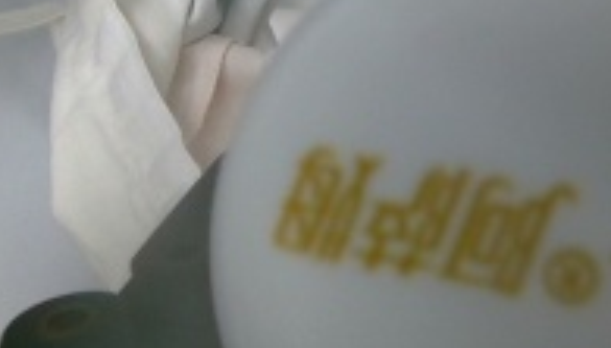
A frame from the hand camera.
From the camera's point of view, how much farther is point (1, 252) than point (92, 126)? Give it in millimeters.
100
How much distance separates the camera from point (415, 70)? Give it in millimeters.
64
Which object has the greater depth, point (609, 239) or point (217, 67)?
point (217, 67)
At what distance from the camera does point (537, 58) appear? Give it in millimeters.
61
What depth would a depth sensor at the camera report for point (415, 280)? Give it in millimeters.
64
